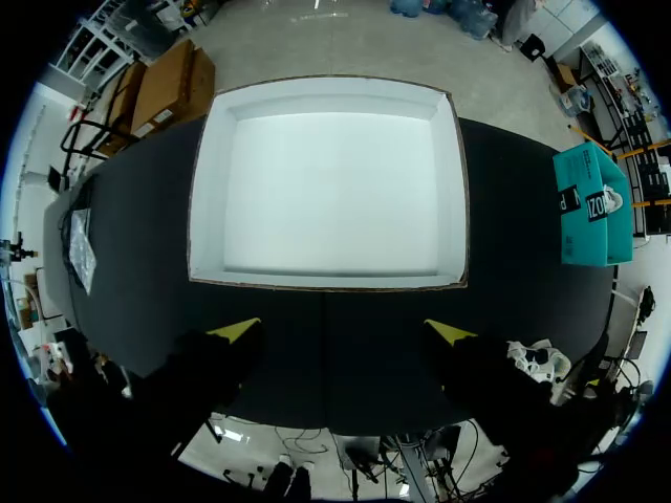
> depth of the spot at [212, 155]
about 28.3 centimetres
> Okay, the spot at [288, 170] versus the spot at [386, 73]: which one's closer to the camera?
the spot at [288, 170]
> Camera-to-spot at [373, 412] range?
about 36.1 centimetres
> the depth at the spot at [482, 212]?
about 34.8 centimetres
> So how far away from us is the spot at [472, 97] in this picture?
about 106.6 centimetres
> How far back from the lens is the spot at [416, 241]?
about 34.8 centimetres
